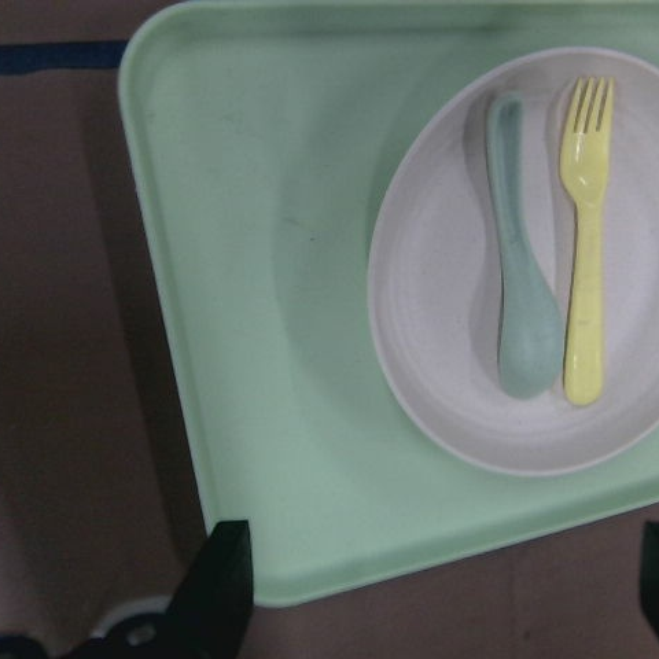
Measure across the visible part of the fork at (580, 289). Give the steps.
Physical span ~ 15.0 cm
Edge pixels: (577, 404), (588, 79)
Span in the image = sqrt((588 - 577)**2 + (404 - 79)**2) = 325 px
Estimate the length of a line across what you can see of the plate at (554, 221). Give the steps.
Physical span ~ 18.9 cm
Edge pixels: (554, 50), (554, 472)
Span in the image = 472 - 50 = 422 px
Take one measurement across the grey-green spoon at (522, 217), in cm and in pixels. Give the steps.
Physical span ~ 13.8 cm
Edge pixels: (516, 93), (533, 396)
Span in the image = sqrt((533 - 516)**2 + (396 - 93)**2) = 303 px
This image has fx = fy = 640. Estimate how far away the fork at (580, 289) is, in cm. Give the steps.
Distance = focal length * physical span / span in the image = 640 * 15.0 / 325 = 29.5 cm
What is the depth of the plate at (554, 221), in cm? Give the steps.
Distance = focal length * physical span / span in the image = 640 * 18.9 / 422 = 28.7 cm
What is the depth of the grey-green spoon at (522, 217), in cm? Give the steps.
Distance = focal length * physical span / span in the image = 640 * 13.8 / 303 = 29.1 cm
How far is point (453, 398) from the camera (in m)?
0.296
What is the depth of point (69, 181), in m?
0.221
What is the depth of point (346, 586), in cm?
29.9
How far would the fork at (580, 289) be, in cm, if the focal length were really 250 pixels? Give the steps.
Distance = focal length * physical span / span in the image = 250 * 15.0 / 325 = 11.5 cm
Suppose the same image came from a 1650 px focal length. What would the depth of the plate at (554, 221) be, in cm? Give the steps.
Distance = focal length * physical span / span in the image = 1650 * 18.9 / 422 = 73.9 cm
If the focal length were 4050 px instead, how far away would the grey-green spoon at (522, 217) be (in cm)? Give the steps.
Distance = focal length * physical span / span in the image = 4050 * 13.8 / 303 = 184.5 cm
